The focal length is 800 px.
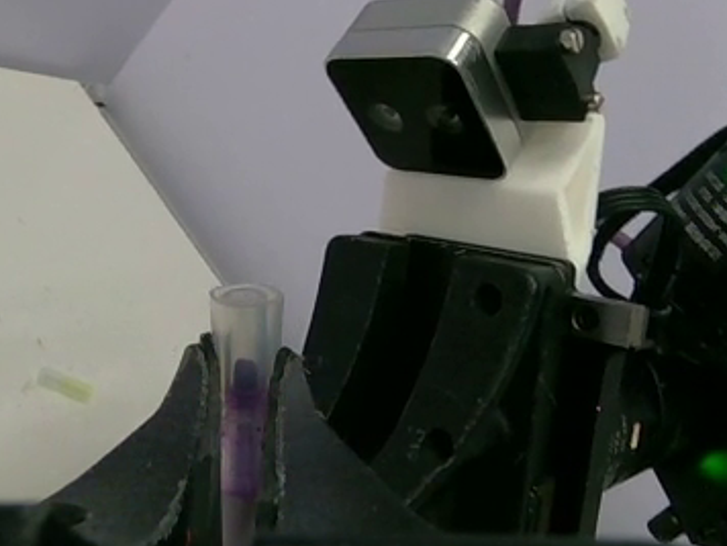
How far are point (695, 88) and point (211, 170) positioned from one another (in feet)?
1.61

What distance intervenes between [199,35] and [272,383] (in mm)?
827

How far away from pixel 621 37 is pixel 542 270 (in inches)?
2.52

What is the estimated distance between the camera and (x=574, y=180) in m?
0.20

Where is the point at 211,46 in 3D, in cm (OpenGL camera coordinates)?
(-17.0, 25.3, -88.0)

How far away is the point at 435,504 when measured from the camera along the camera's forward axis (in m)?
0.18

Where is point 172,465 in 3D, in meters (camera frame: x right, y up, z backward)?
(-0.022, -0.022, -0.090)

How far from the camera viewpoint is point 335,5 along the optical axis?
817 mm

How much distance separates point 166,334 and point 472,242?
545 mm

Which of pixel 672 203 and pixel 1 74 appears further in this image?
pixel 1 74

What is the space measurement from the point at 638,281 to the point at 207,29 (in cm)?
74.0

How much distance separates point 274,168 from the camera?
2.815 feet

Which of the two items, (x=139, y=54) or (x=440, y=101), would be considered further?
(x=139, y=54)

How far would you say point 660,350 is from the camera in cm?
24.7

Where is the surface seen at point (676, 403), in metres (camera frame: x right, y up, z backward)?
(0.097, -0.041, -0.258)

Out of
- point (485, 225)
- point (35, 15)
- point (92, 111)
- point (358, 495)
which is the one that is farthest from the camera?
point (92, 111)

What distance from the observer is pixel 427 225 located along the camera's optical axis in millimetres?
208

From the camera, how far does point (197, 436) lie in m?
0.10

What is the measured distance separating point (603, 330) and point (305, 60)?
0.71 meters

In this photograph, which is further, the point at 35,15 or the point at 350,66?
the point at 35,15

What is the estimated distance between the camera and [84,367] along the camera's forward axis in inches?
23.64

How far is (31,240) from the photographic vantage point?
651 mm

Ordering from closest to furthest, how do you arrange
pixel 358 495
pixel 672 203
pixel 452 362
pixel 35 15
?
pixel 358 495 → pixel 452 362 → pixel 672 203 → pixel 35 15
